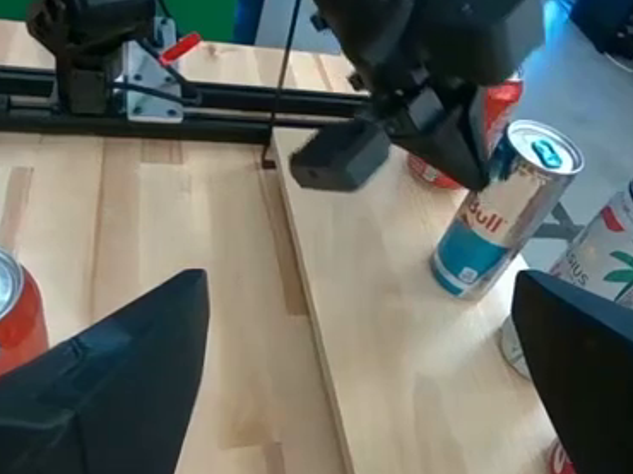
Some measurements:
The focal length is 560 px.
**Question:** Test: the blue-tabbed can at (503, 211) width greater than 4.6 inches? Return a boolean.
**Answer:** false

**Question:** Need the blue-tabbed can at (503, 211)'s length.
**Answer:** 5.4 inches

